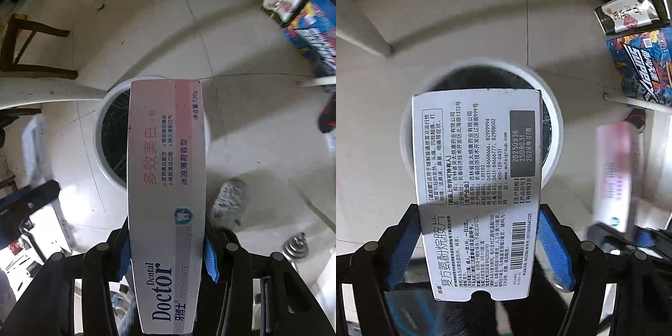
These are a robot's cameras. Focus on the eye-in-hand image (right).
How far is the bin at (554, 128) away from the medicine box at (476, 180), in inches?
About 9.3 in
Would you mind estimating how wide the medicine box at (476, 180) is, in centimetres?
About 6.4 cm
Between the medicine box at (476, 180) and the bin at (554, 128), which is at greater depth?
The bin
